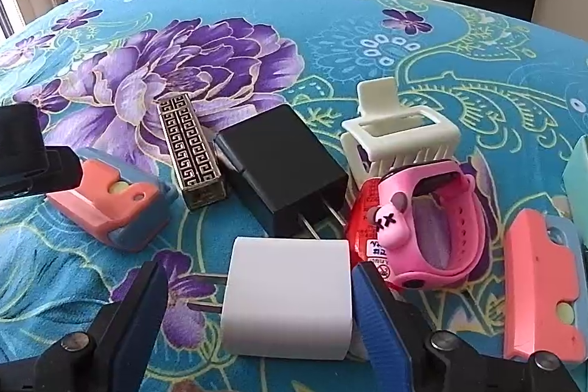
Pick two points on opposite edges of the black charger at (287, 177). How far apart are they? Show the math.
Actual size: about 5.7 cm
Opposite edges: (243, 120), (320, 221)
Size in the image = sqrt((320 - 243)^2 + (221 - 120)^2) = 127 px
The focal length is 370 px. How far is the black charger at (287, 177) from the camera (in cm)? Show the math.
Depth = focal length * actual size / size in the image = 370 * 5.7 / 127 = 16.6 cm
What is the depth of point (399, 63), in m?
0.24
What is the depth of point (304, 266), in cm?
12.3
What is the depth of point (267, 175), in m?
0.15
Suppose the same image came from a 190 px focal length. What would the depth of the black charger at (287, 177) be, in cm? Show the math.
Depth = focal length * actual size / size in the image = 190 * 5.7 / 127 = 8.5 cm
